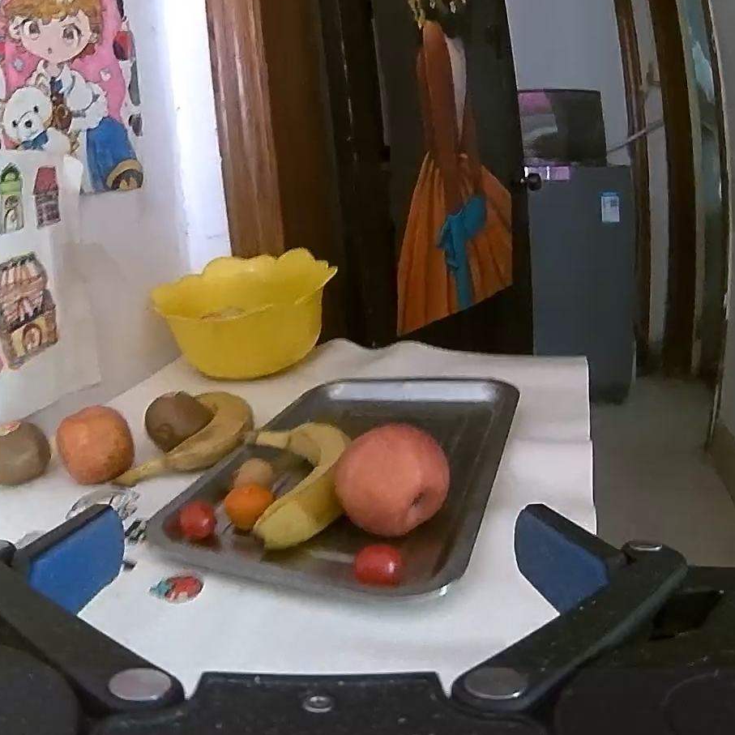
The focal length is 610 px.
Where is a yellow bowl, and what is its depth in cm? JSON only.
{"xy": [246, 319], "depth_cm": 61.6}
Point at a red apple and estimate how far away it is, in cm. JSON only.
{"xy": [395, 476], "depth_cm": 33.5}
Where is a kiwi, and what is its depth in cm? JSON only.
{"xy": [179, 414], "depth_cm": 49.5}
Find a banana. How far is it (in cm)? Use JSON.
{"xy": [201, 450], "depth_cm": 46.3}
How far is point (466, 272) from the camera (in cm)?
130.4
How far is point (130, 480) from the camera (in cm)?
45.6
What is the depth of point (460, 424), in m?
0.496
